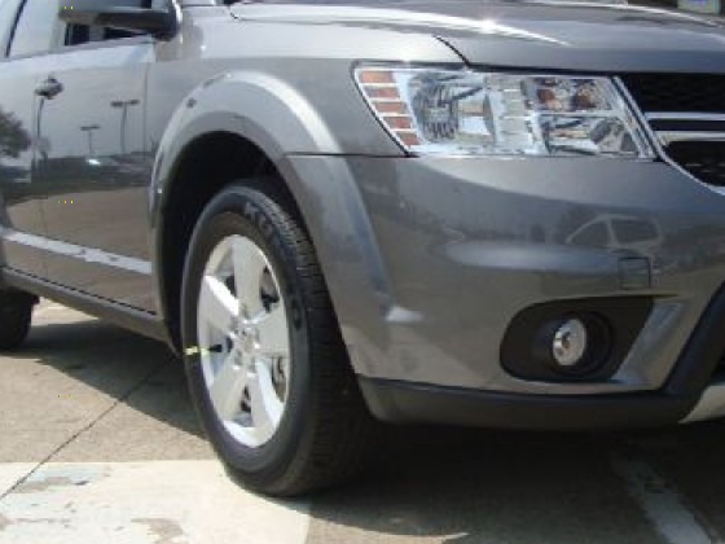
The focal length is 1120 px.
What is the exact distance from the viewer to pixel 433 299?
261 cm

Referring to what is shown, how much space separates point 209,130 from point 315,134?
0.51 metres

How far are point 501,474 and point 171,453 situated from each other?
1112mm

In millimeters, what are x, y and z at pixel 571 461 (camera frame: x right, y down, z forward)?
(649, 590, 3456)

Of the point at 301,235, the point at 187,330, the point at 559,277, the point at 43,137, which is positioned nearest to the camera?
the point at 559,277

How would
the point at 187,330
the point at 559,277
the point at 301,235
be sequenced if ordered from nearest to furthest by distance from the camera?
the point at 559,277, the point at 301,235, the point at 187,330

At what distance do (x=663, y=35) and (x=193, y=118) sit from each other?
136 centimetres

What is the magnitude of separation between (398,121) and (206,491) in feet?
4.26

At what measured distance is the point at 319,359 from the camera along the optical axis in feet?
9.30

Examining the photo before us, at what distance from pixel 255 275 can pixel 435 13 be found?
0.87m

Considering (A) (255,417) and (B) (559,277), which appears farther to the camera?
(A) (255,417)

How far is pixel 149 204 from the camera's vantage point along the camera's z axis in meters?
3.62

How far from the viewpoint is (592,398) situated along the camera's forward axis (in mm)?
2557

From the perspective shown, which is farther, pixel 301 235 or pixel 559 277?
pixel 301 235

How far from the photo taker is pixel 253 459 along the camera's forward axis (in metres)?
3.14

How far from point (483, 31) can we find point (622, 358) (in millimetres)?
862

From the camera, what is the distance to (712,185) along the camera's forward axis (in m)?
2.64

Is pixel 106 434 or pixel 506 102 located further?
pixel 106 434

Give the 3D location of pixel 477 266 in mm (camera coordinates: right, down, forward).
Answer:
(261, -13, 2540)

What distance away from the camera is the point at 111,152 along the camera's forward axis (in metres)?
3.93

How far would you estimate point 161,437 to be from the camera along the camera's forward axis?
13.1 ft

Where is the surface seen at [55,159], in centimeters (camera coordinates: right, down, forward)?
(-118, -43, 443)

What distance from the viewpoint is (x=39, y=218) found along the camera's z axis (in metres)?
4.67
